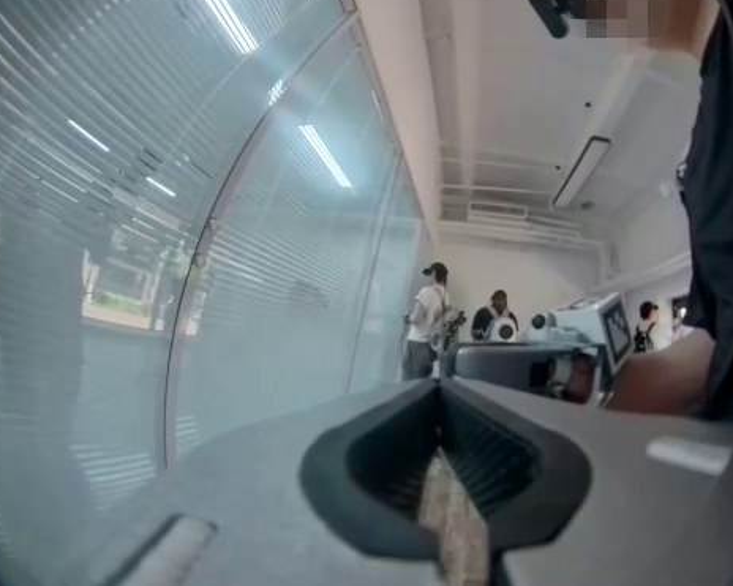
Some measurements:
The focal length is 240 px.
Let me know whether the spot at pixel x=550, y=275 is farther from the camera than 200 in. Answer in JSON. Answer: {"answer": false}
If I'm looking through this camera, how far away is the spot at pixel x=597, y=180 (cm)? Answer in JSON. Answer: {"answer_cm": 205.0}
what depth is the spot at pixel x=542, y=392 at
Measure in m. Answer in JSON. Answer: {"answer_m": 0.156}
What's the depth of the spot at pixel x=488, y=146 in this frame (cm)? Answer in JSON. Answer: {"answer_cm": 249.8}
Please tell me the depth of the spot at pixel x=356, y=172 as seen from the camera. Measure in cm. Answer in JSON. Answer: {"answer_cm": 123.6}
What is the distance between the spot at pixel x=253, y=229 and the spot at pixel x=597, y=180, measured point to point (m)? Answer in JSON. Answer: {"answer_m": 3.931}
